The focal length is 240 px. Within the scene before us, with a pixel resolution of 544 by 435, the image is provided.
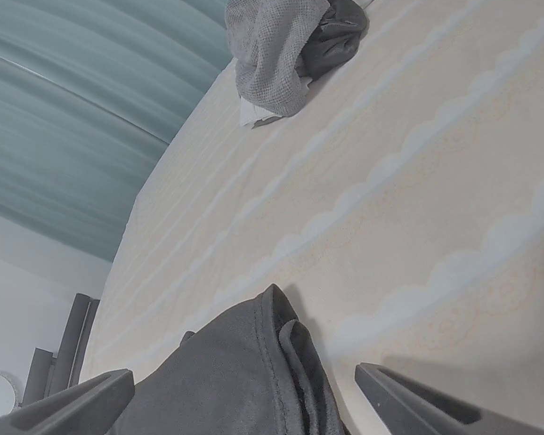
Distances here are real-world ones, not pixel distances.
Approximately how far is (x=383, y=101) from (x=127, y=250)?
34.98 inches

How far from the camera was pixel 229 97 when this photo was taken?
1.934 ft

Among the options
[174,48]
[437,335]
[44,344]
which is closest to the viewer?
[437,335]

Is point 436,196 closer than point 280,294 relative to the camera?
Yes

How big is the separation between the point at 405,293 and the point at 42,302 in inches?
115.30

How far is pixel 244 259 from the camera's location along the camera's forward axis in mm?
213

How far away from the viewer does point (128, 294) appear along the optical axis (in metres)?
0.502

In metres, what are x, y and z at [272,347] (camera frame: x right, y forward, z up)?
(0.002, 0.119, -0.069)

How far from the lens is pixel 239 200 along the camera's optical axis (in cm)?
27.1

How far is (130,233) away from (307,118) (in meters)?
0.907

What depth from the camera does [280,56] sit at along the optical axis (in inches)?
9.04

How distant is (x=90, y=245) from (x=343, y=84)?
2.659m

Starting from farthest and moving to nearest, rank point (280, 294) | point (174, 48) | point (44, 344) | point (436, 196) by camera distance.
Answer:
point (44, 344)
point (174, 48)
point (280, 294)
point (436, 196)

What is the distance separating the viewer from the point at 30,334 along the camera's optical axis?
143.9cm

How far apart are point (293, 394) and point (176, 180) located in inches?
23.75

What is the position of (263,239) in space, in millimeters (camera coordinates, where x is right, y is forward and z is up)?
(-7, 206, -18)

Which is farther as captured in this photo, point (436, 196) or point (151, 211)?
point (151, 211)

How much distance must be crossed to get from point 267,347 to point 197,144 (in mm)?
593

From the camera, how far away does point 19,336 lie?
1343 millimetres

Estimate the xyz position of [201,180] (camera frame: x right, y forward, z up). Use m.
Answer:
(-0.124, 0.425, 0.068)

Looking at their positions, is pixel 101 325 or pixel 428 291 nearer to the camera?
pixel 428 291

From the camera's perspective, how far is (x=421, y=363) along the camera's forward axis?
8.4 centimetres

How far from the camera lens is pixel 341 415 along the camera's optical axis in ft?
0.302
